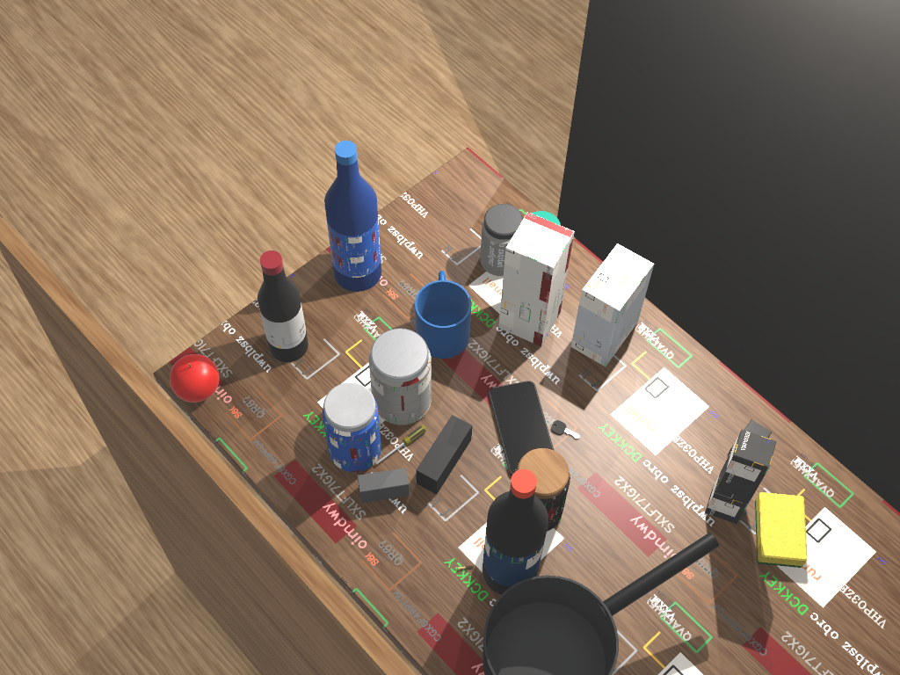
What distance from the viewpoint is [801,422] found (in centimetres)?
230.2

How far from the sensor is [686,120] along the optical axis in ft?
6.61

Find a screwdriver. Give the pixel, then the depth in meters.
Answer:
[407,440], 1.743 meters

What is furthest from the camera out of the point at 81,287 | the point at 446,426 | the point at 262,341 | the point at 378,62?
the point at 378,62

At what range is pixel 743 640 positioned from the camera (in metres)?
1.61

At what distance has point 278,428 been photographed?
1.76 metres

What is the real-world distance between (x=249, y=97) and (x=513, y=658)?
6.007 feet

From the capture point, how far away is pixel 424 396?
1.72m

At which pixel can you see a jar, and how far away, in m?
(352, 427), 1.608 m

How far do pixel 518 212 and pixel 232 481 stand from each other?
2.508 ft

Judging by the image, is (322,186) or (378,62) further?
(378,62)

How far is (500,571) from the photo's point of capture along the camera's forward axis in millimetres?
1565

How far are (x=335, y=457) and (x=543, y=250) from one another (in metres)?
0.41

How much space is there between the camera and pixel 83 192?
284.1 centimetres

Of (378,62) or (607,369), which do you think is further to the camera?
(378,62)

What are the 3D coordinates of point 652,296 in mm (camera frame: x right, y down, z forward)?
(411, -83, 2442)

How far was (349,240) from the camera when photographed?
5.792ft

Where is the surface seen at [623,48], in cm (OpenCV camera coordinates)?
(29.2, -48.6, 202.7)

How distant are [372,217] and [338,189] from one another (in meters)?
0.07
